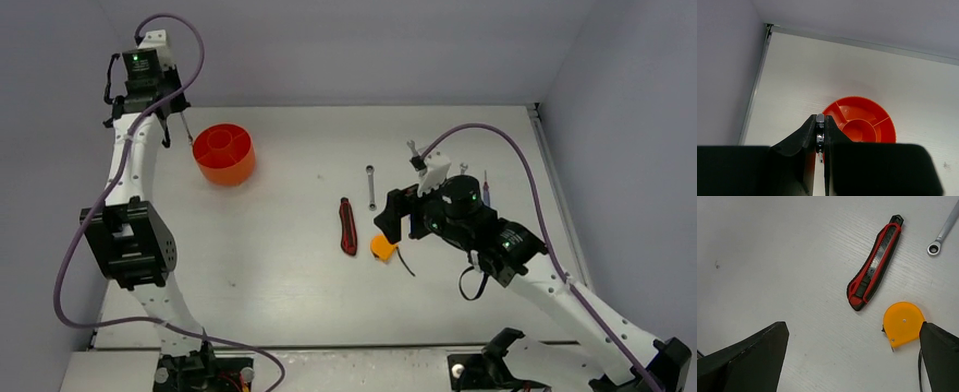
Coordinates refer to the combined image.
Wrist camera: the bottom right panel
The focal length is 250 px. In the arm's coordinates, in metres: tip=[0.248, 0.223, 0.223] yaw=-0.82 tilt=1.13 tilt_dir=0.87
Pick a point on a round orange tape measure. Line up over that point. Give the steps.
Round orange tape measure: pixel (903, 324)
Where the gripper would land: (890, 345)
Offset right in the image: about 0.018 m
Offset up in the image: about 0.028 m
Image right, in the arm's axes = (cos(yaw), sin(yaw)) = (cos(-0.82), sin(-0.82)) = (0.682, -0.731)
Image up, in the arm's axes = (-sin(yaw), cos(yaw)) = (0.731, 0.682)
Move = offset right * image right + offset up * image up = 0.018 * (0.682, -0.731) + 0.028 * (0.731, 0.682) = (0.033, 0.006) m
Goal = tip + move = (0.248, 0.223) + (0.033, 0.006) = (0.281, 0.229) m
Length of the move = sqrt(0.033^2 + 0.006^2) = 0.034 m
Lined up already (within 0.02 m)? 0.034 >= 0.02, so no
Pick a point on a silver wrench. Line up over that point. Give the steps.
Silver wrench: pixel (954, 215)
Where the gripper would land: (890, 345)
Offset right in the image: about 0.100 m
Offset up in the image: about 0.191 m
Image right, in the arm's axes = (cos(yaw), sin(yaw)) = (cos(-0.82), sin(-0.82)) = (0.682, -0.731)
Image up, in the arm's axes = (-sin(yaw), cos(yaw)) = (0.731, 0.682)
Move = offset right * image right + offset up * image up = 0.100 * (0.682, -0.731) + 0.191 * (0.731, 0.682) = (0.208, 0.057) m
Goal = tip + move = (0.248, 0.223) + (0.208, 0.057) = (0.456, 0.280) m
Length of the move = sqrt(0.208^2 + 0.057^2) = 0.216 m
Lined up already (within 0.02 m)? 0.216 >= 0.02, so no
